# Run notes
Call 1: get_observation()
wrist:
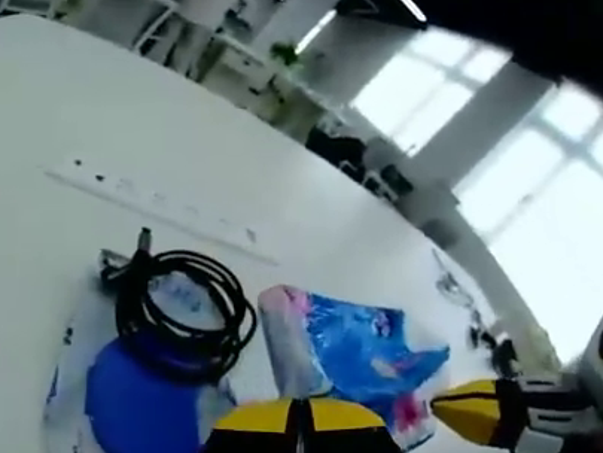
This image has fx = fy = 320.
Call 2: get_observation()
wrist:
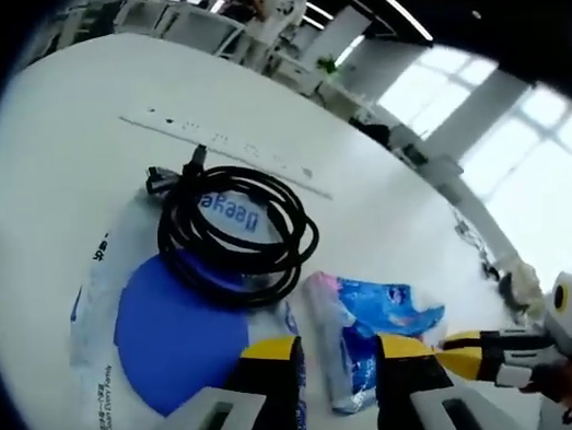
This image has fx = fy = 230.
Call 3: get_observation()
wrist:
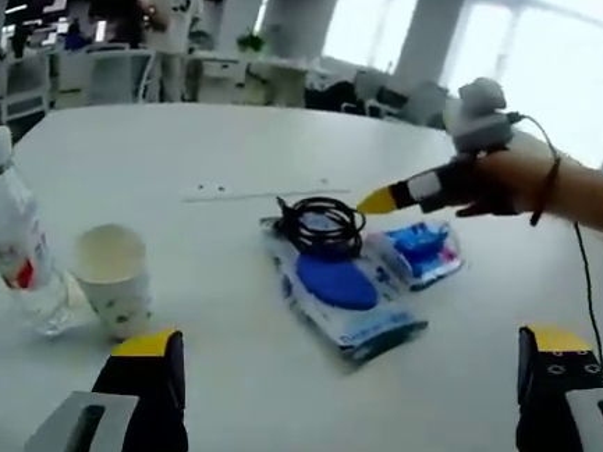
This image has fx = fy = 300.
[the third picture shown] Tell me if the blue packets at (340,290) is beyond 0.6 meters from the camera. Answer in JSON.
{"value": false}
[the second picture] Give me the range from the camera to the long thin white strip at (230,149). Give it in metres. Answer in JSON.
{"value_m": 0.26}
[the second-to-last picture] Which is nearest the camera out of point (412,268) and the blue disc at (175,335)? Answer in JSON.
{"value": "blue disc at (175,335)"}
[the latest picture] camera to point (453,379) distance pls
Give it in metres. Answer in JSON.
{"value_m": 0.23}
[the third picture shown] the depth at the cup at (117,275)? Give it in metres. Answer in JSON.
{"value_m": 0.18}
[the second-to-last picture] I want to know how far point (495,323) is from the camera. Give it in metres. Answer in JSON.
{"value_m": 0.34}
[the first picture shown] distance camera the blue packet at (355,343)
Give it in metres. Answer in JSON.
{"value_m": 0.16}
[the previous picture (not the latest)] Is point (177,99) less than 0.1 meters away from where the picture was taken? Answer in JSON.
{"value": false}
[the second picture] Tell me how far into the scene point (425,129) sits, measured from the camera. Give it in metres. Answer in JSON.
{"value_m": 2.56}
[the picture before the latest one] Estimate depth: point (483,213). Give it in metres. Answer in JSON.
{"value_m": 1.60}
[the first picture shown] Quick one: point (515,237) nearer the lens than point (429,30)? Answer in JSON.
{"value": true}
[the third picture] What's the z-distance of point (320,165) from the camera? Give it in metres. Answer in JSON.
{"value_m": 0.61}
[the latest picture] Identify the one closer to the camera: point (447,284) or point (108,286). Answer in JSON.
{"value": "point (108,286)"}
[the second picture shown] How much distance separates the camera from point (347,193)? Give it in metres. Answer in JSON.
{"value_m": 0.34}
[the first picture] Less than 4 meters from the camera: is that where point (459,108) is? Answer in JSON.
{"value": true}
